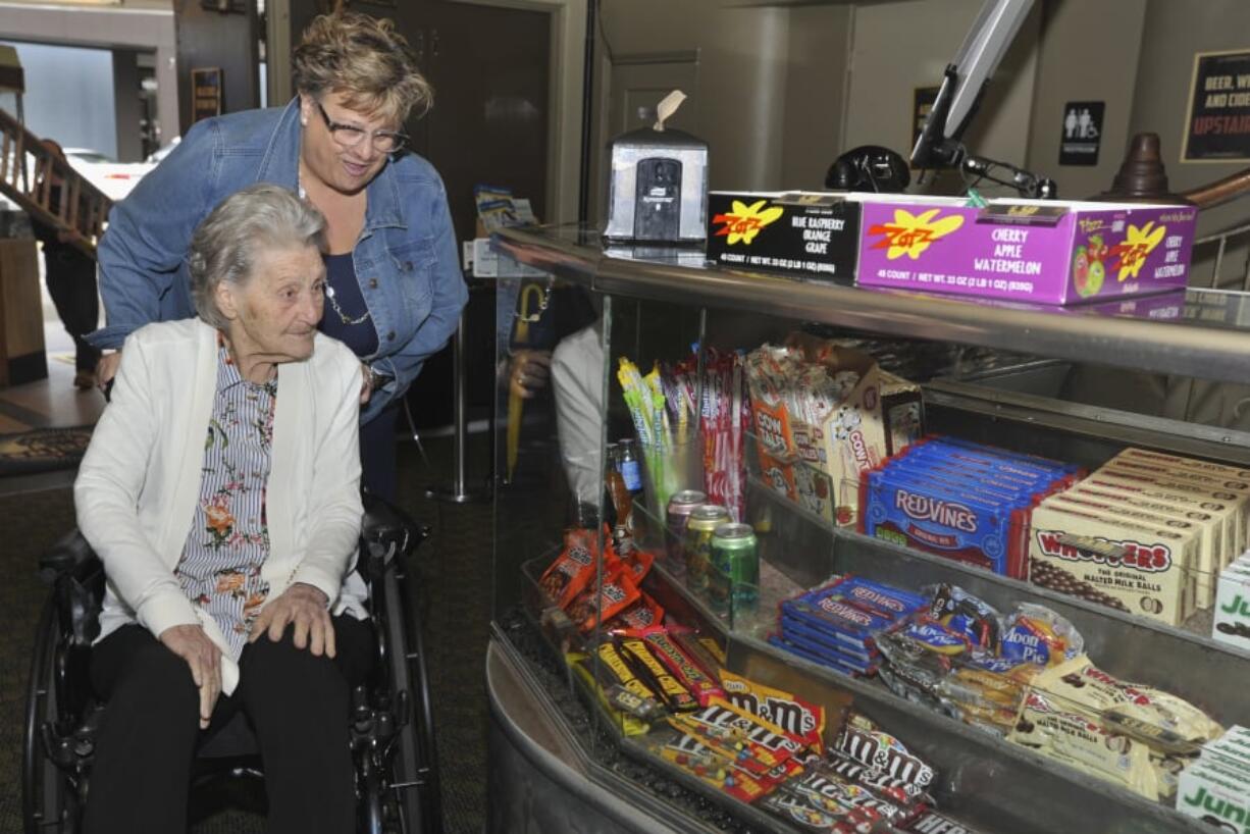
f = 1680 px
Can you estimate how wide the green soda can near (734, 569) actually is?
around 0.07 m
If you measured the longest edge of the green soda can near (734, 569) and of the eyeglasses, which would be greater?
the eyeglasses
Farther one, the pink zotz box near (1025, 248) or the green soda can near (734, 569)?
the green soda can
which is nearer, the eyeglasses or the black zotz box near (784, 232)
the black zotz box
